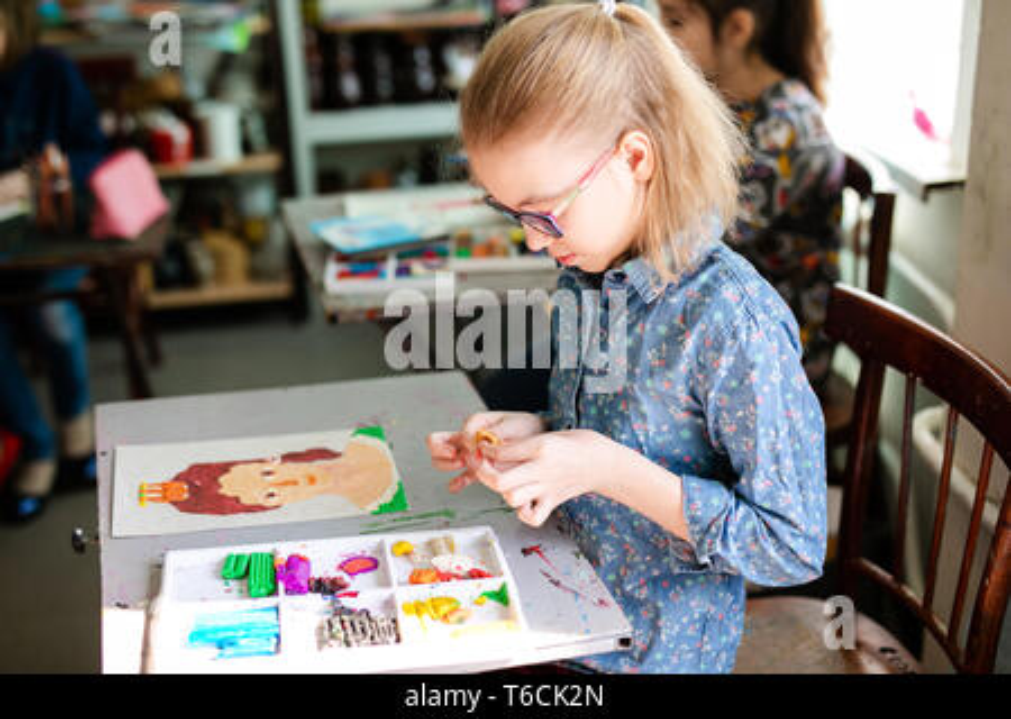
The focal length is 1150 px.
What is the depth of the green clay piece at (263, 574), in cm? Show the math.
Opposite edges: (262, 551), (261, 597)
True span ≈ 4.4 cm
Apparent span = √((262 − 261)² + (597 − 551)²) = 46 px
Depth = focal length × true span ÷ apparent span = 1150 × 4.4 ÷ 46 = 110.0 cm
